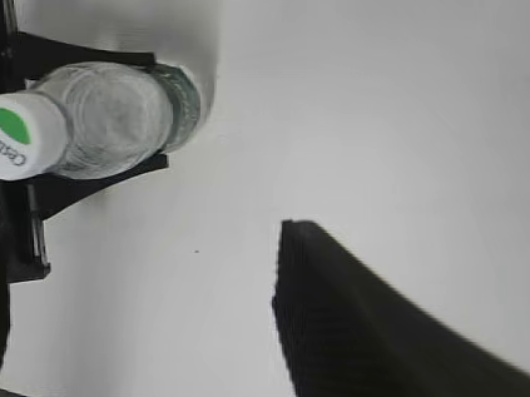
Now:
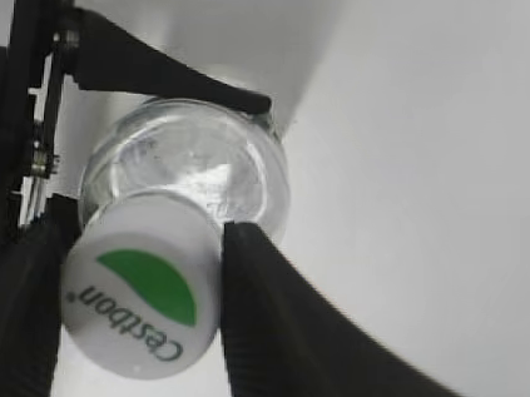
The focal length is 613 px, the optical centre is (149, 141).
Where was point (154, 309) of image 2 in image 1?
[10, 138]
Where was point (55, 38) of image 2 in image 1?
[2, 54]
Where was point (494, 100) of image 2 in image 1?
[349, 13]
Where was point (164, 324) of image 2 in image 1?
[16, 146]
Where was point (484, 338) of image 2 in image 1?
[420, 198]
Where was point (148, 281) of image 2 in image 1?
[4, 125]
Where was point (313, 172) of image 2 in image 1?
[244, 109]
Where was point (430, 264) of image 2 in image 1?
[354, 151]
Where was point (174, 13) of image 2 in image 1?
[115, 32]
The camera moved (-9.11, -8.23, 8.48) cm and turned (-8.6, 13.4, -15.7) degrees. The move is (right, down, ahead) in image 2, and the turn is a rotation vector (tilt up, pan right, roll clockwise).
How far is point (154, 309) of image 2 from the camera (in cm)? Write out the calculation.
Match in image 1: (10, 138)
Lens distortion: small
With the camera's turn undone = (10, 138) rotated by (8.6, -13.4, 15.7) degrees = (-134, -21)
Disparity in y = -21 − 309 = -330 px
Pixels from centre = -21 − 141 = -162 px
Depth = (focal length × move down − pixels from centre × move ahead) / disparity = (613 × (-8.23) − (-162) × 8.48) / (-330) = (-5044.99 − (-1373.76)) / (-330) = -3671.23 / (-330) = 11.1 cm
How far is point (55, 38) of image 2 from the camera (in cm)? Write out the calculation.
Match in image 1: (2, 54)
Lens distortion: small
With the camera's turn undone = (2, 54) rotated by (8.6, -13.4, 15.7) degrees = (-122, -117)
Disparity in x = -122 − 55 = -177 px
Pixels from centre = -122 − 149 = -271 px
Depth = (focal length × move right − pixels from centre × move ahead) / disparity = (613 × (-9.11) − (-271) × 8.48) / (-177) = (-5584.43 − (-2298.08)) / (-177) = -3286.35 / (-177) = 18.6 cm
